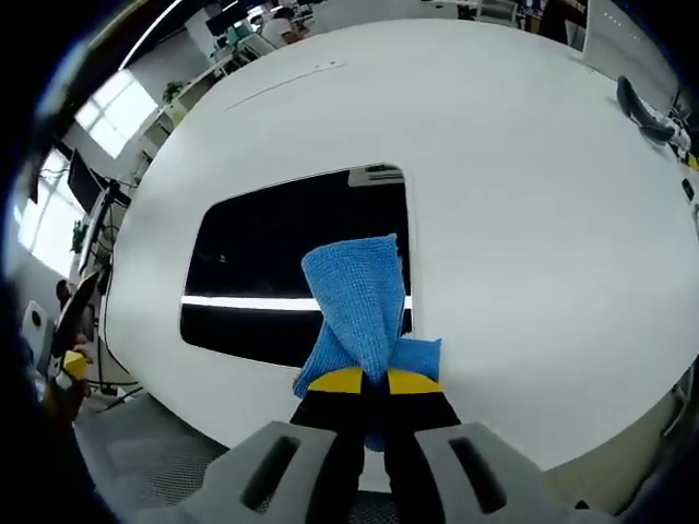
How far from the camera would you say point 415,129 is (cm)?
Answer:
Approximately 19.5 cm.
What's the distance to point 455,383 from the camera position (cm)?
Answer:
Approximately 12.0 cm.
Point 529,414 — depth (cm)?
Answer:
Approximately 9.8 cm.
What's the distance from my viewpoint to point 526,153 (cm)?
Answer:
Approximately 16.1 cm.
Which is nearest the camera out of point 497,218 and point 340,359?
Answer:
Point 340,359.
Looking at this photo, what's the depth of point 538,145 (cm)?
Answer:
Approximately 16.1 cm.
